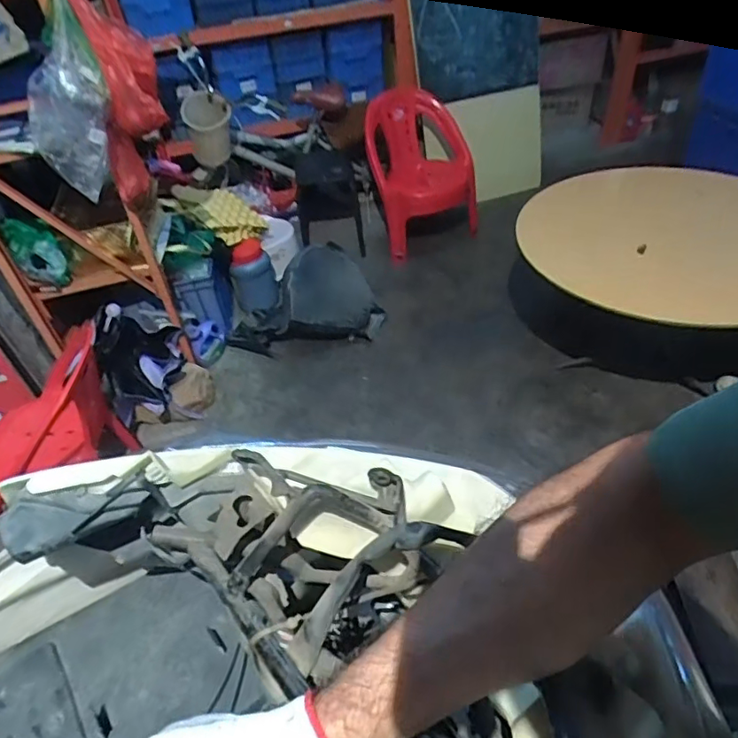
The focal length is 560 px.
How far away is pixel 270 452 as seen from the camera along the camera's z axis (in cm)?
47.5

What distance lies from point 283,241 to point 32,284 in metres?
1.239

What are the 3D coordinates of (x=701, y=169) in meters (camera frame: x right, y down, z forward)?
(1.349, -0.810, 2.217)

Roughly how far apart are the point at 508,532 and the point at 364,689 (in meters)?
0.113

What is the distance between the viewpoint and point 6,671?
19.49 inches

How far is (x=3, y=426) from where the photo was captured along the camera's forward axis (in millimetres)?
1806

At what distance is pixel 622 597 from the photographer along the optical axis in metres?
0.315

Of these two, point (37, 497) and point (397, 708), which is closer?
point (397, 708)

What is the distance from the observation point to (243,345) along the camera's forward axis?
8.004 ft

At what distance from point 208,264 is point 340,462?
1976 millimetres

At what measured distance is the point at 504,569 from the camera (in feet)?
1.012

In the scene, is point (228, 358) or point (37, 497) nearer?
point (37, 497)

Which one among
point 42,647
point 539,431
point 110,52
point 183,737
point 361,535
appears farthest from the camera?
point 539,431

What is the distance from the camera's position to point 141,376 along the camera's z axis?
197.0 cm

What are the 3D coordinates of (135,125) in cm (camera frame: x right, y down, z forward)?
(-63.5, -66.4, 150.5)

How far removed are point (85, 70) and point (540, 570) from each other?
1.606m

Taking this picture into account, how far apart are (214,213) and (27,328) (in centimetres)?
93.2

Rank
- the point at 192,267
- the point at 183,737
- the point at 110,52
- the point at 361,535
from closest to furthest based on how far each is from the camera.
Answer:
the point at 183,737 < the point at 361,535 < the point at 110,52 < the point at 192,267

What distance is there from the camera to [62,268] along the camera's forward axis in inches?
74.73

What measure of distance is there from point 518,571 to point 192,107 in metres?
2.784

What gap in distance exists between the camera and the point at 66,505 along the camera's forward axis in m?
0.446

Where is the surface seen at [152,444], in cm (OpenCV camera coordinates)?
(-77.7, 26.9, 202.1)

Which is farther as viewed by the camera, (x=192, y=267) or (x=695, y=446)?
(x=192, y=267)
